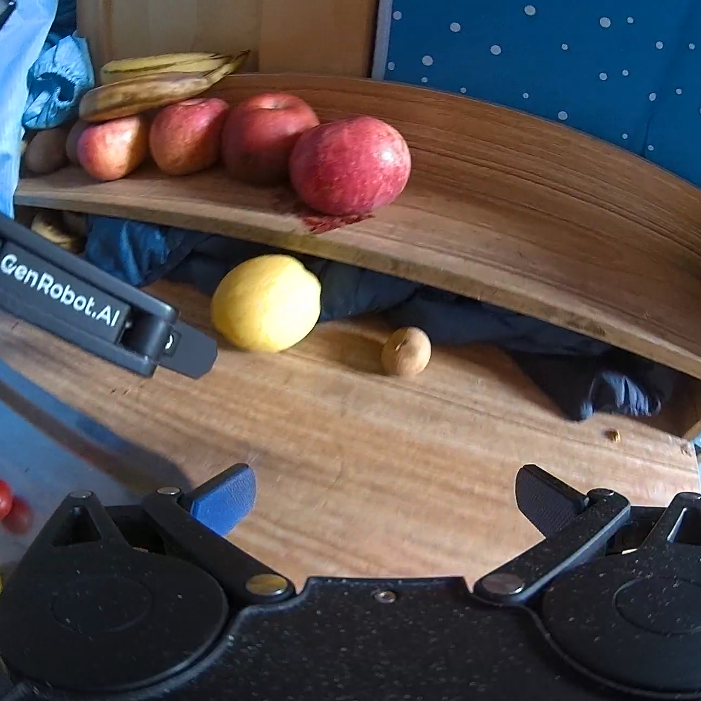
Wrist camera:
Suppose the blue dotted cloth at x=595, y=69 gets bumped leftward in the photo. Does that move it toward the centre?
yes
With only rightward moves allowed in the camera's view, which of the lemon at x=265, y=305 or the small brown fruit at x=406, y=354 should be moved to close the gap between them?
the lemon
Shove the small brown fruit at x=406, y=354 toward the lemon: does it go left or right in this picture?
left
